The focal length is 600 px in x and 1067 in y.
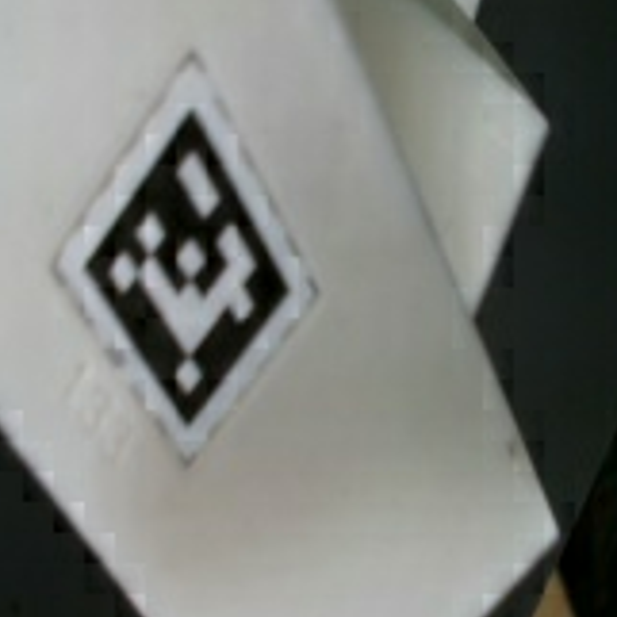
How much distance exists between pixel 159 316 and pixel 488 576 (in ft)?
0.203

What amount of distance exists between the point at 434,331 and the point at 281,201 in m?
0.026

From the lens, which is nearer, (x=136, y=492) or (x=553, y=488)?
(x=136, y=492)

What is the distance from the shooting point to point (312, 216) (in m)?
0.082

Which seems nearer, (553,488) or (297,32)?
(297,32)

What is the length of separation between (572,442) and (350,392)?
0.863 ft

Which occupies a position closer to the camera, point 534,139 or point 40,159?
point 40,159

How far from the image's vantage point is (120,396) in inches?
3.34

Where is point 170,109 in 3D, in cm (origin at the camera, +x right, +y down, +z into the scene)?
(-1.7, -1.4, 7.5)

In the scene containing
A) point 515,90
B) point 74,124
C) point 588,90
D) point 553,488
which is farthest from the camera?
point 553,488

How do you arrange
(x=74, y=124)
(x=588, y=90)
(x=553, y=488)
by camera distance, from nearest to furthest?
(x=74, y=124), (x=588, y=90), (x=553, y=488)

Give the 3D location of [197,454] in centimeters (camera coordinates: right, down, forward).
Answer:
(-1.6, 1.2, 8.9)

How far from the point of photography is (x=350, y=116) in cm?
7.9

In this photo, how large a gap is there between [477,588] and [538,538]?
0.037 ft

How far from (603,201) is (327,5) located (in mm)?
242

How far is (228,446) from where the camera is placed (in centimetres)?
9.0

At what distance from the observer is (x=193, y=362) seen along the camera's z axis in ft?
0.279

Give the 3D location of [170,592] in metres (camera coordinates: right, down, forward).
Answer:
(-0.022, 0.025, 0.095)

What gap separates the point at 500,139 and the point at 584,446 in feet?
0.773

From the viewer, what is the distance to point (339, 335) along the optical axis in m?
0.087

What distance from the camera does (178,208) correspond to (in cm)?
7.9

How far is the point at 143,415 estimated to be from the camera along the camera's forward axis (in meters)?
0.086

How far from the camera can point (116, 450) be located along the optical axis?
0.087m
